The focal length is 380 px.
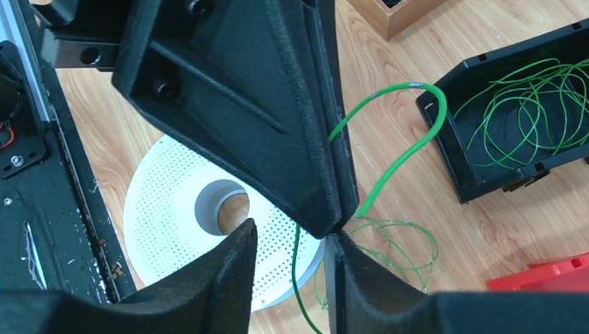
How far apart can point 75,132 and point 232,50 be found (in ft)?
1.53

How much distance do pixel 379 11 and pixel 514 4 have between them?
0.550 ft

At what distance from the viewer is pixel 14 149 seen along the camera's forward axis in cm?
48.5

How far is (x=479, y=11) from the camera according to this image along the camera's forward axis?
0.44 metres

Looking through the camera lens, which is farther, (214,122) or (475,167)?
(475,167)

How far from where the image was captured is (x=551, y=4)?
0.43 metres

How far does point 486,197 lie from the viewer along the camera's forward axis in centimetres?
38.2

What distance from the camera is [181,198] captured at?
365 millimetres

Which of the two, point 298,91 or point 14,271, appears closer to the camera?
point 298,91

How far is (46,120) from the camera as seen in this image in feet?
1.64

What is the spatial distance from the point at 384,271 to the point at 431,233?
0.32 meters

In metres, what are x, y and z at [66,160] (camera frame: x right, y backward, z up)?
(-0.291, -0.487, 0.009)

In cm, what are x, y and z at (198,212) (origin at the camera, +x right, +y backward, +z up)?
(-9.4, -36.9, -4.5)

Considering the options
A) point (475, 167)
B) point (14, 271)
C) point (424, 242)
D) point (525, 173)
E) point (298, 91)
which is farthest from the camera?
point (14, 271)

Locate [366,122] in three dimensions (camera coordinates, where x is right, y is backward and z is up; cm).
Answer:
(8.3, -42.8, 5.0)

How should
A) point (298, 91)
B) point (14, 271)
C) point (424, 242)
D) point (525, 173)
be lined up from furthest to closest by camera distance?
point (14, 271) → point (424, 242) → point (525, 173) → point (298, 91)

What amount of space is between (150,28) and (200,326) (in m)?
0.09

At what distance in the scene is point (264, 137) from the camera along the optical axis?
0.12 meters

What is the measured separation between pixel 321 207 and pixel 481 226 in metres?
0.32

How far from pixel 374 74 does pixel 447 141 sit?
12.6 cm

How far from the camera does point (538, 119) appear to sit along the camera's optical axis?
0.39 m

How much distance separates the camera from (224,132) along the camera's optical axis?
0.422ft

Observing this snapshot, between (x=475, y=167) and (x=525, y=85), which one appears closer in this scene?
(x=475, y=167)
